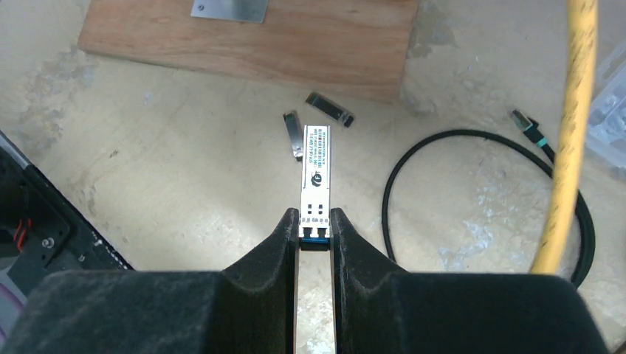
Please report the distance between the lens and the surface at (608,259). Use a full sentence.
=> The surface at (608,259) sits 285 mm from the camera.
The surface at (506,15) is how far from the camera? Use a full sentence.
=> Relative to the camera, the surface at (506,15) sits at a depth of 325 mm.
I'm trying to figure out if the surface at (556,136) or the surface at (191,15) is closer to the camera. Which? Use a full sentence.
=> Between the surface at (556,136) and the surface at (191,15), the lens is nearest to the surface at (556,136).
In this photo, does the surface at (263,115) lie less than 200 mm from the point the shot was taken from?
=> No
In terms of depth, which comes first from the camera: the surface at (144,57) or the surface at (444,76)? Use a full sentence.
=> Comparing how far the surface at (144,57) and the surface at (444,76) are from the camera, the nearer is the surface at (444,76).
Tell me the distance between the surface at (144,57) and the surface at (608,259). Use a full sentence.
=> The distance from the surface at (144,57) to the surface at (608,259) is 553 mm.
